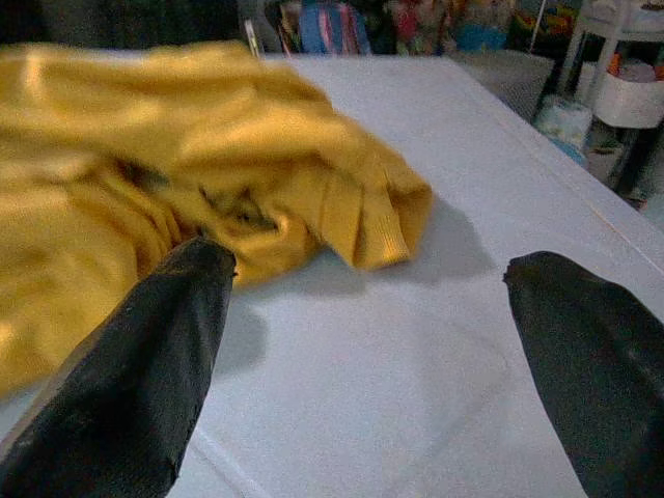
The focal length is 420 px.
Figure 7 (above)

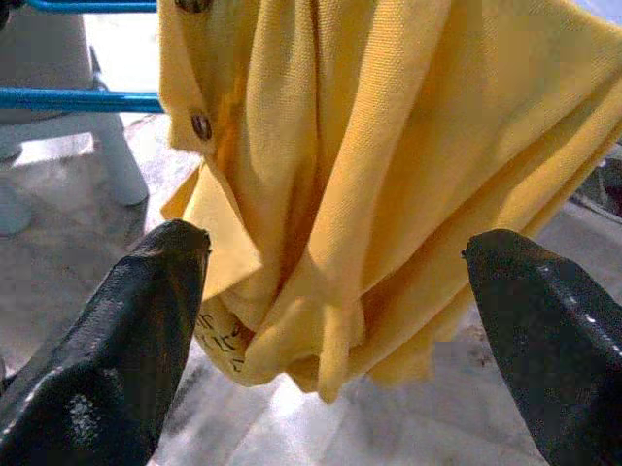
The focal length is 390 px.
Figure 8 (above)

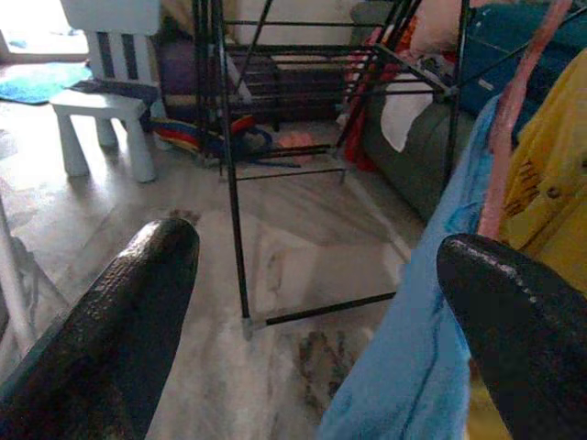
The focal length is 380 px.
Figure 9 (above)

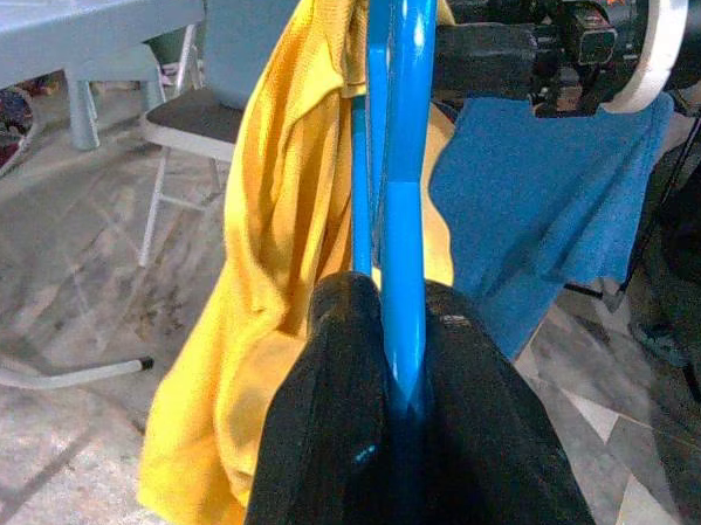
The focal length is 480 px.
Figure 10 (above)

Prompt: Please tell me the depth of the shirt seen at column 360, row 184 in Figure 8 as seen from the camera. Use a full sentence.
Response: The distance between the lens and the shirt seen at column 360, row 184 in Figure 8 is 12.0 centimeters.

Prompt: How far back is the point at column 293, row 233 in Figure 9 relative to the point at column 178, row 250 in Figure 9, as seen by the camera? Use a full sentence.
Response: The distance from the camera to the point at column 293, row 233 in Figure 9 minus the distance to the point at column 178, row 250 in Figure 9 comes out to 108.7 centimeters.

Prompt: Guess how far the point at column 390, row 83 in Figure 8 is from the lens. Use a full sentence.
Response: The distance from the camera to the point at column 390, row 83 in Figure 8 is 10.5 centimeters.

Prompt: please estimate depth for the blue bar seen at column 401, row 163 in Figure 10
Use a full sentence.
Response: The z-distance from the camera to the blue bar seen at column 401, row 163 in Figure 10 is 7.5 centimeters.

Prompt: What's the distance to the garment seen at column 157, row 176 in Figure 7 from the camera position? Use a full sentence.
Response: The camera sees the garment seen at column 157, row 176 in Figure 7 at a depth of 19.4 centimeters.

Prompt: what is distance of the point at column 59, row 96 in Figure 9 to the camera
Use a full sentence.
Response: The point at column 59, row 96 in Figure 9 lies at roughly 119.5 centimeters from the camera.

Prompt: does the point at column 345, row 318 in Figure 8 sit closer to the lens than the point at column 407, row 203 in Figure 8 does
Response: No

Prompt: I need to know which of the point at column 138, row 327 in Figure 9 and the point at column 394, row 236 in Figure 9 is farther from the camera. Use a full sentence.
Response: Comparing the point at column 138, row 327 in Figure 9 with the point at column 394, row 236 in Figure 9, the object at greater depth is the point at column 394, row 236 in Figure 9.

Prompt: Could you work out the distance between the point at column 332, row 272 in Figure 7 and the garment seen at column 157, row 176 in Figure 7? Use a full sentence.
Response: The Euclidean distance from the point at column 332, row 272 in Figure 7 to the garment seen at column 157, row 176 in Figure 7 measures 9.8 centimeters.

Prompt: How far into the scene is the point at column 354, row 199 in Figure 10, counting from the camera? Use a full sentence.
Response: The z-distance from the camera to the point at column 354, row 199 in Figure 10 is 15.3 centimeters.

